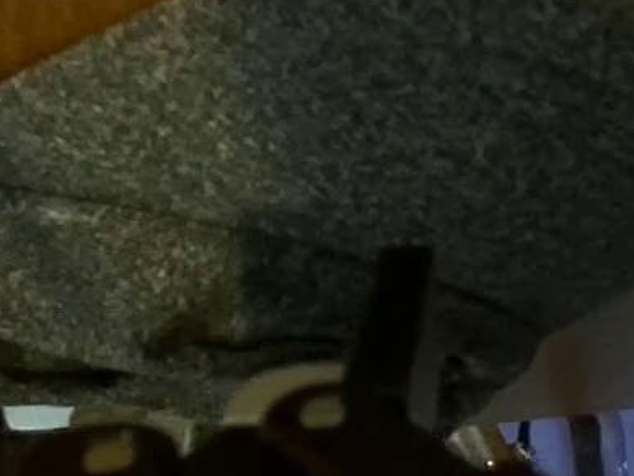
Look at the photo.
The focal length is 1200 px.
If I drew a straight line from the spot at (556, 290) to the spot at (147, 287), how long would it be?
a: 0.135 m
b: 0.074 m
b
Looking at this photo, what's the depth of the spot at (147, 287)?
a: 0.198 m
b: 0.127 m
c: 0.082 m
a
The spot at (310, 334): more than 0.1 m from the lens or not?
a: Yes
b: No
a
